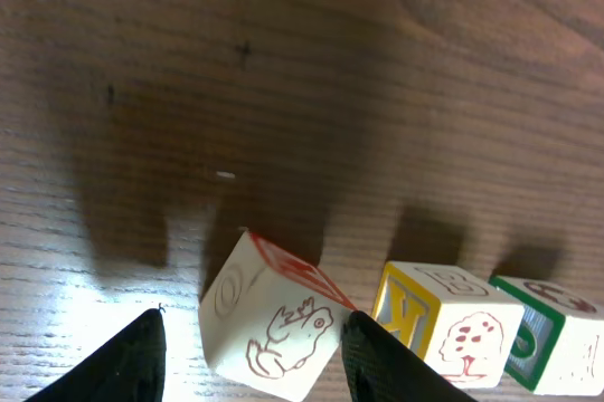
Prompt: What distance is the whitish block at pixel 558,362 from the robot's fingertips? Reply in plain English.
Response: The whitish block at pixel 558,362 sits 0.104 m from the gripper's fingertips.

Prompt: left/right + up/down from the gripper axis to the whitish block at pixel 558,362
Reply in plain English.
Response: In the gripper frame, pointing the fingers straight at the whitish block at pixel 558,362 calls for a shift of 0.100 m right and 0.026 m down.

